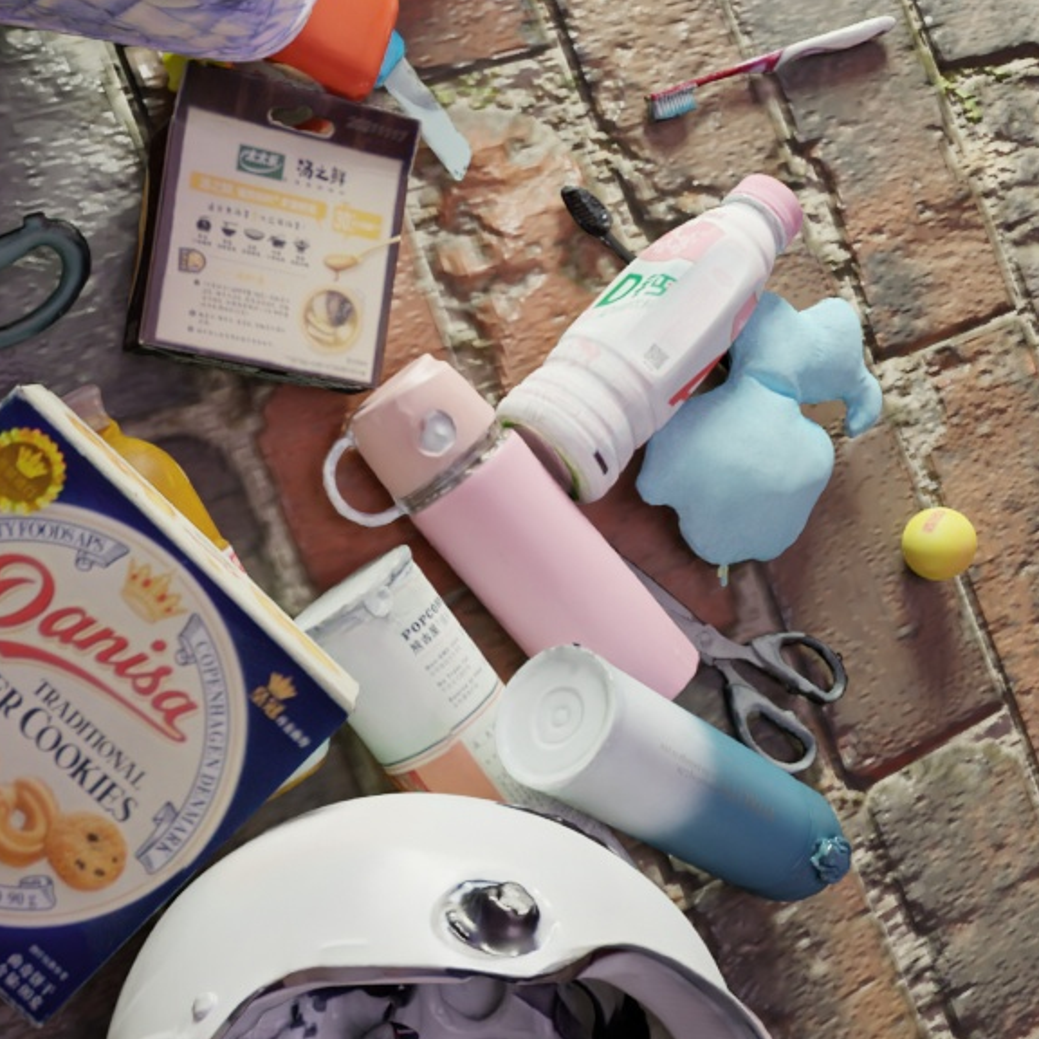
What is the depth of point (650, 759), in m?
0.732
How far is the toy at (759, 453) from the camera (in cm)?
86.8
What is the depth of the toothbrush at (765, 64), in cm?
92.8
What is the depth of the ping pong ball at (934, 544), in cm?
91.7
